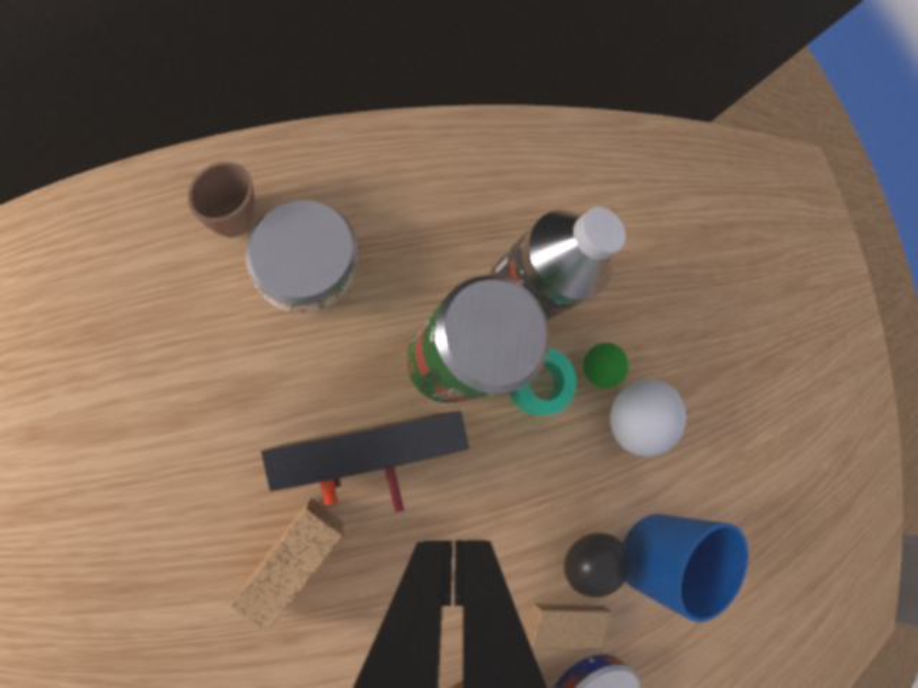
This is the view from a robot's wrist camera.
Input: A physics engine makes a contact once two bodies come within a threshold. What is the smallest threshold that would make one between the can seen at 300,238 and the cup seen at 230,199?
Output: approx. 0.9 centimeters
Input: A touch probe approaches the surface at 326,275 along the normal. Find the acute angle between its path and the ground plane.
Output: approx. 90°
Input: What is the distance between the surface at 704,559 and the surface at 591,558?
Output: approx. 13.7 centimeters
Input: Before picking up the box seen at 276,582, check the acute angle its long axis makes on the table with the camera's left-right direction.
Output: approx. 53°
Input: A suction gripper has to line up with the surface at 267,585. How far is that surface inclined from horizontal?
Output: approx. 0°
